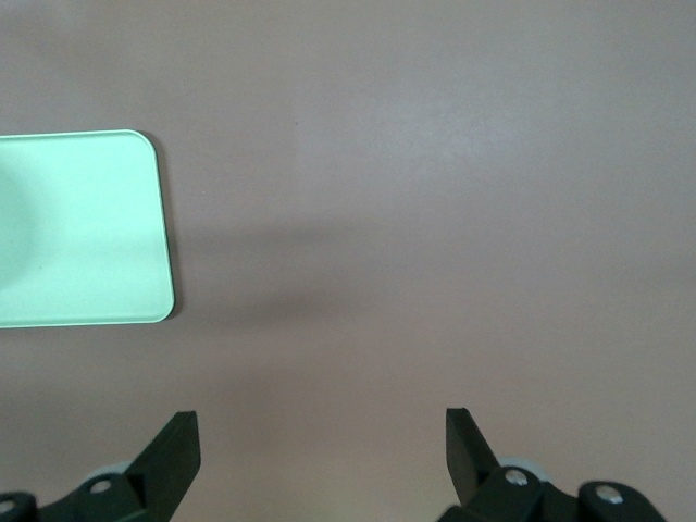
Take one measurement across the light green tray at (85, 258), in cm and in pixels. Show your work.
Physical span ≈ 26.6 cm
Edge pixels: (80, 133), (87, 323)
Span in pixels = √((87 − 80)² + (323 − 133)²) = 190 px
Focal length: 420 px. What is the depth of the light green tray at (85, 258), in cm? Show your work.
Depth = focal length × physical span / span in pixels = 420 × 26.6 / 190 = 58.8 cm
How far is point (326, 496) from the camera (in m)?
0.657
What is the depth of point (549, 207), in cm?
56.1
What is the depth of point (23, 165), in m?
0.567
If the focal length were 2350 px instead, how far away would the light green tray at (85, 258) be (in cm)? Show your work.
Depth = focal length × physical span / span in pixels = 2350 × 26.6 / 190 = 329.0 cm
